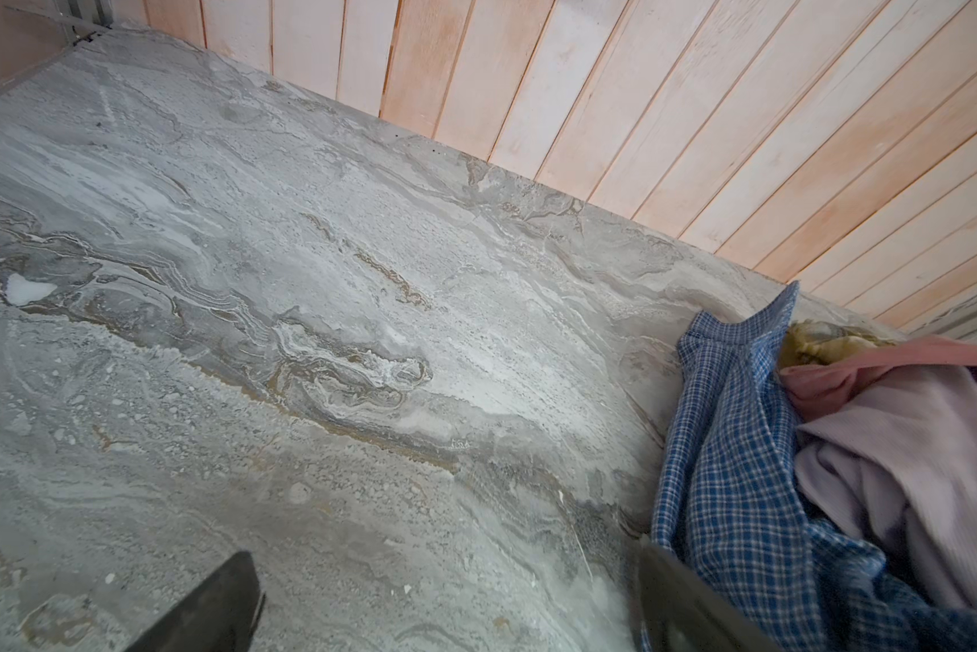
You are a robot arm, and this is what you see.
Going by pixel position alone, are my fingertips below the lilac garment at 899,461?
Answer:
Yes.
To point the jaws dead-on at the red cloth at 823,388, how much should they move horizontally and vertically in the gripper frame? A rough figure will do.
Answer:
Shift 27 cm right and 6 cm down.
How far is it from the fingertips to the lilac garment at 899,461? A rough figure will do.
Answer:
My estimate: 26 cm.
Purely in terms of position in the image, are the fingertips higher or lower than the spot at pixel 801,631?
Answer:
The fingertips are higher in the image.
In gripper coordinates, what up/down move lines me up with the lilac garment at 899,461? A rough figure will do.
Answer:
It's 5 cm down in the gripper's frame.
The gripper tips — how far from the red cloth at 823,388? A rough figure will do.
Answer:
That's about 32 cm.
